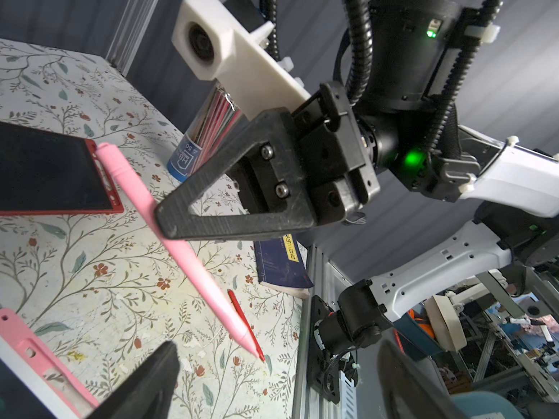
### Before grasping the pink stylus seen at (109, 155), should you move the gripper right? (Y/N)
N

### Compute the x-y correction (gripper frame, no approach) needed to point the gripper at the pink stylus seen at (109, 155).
left 2.7 inches and up 2.5 inches

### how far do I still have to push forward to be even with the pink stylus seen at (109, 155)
1.5 inches

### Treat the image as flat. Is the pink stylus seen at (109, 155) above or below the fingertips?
above

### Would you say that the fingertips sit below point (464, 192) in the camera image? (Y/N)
Y

